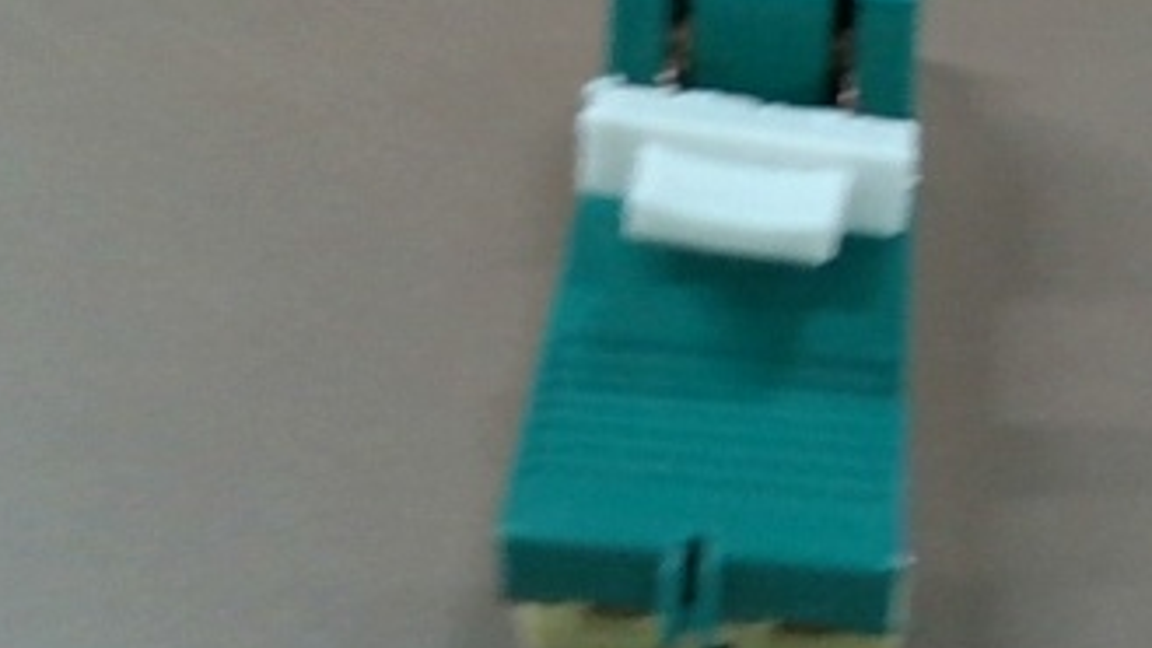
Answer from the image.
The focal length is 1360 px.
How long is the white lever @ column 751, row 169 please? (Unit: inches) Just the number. 1.5
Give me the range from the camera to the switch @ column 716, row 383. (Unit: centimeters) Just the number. 15.4
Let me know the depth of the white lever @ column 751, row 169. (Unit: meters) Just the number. 0.151
